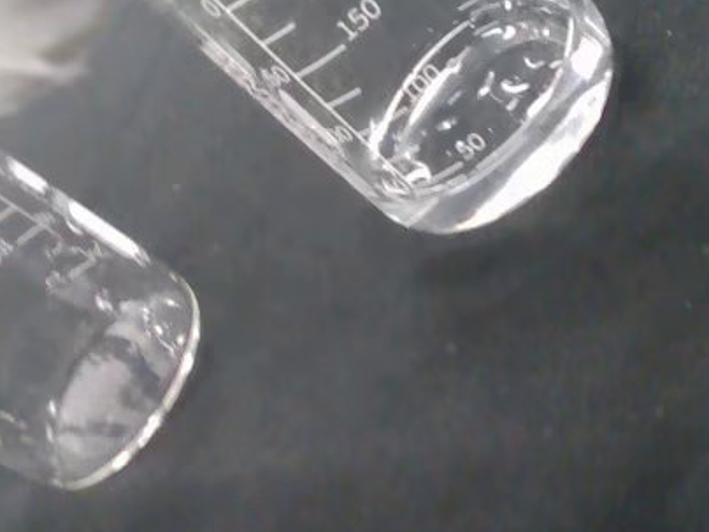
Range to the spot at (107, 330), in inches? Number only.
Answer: 10.5
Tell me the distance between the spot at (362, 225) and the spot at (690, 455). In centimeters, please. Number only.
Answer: 11.4
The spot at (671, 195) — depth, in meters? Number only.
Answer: 0.192
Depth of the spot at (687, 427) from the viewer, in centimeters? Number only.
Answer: 16.2
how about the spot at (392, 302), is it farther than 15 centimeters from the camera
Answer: Yes.
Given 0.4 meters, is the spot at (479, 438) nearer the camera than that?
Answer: Yes.
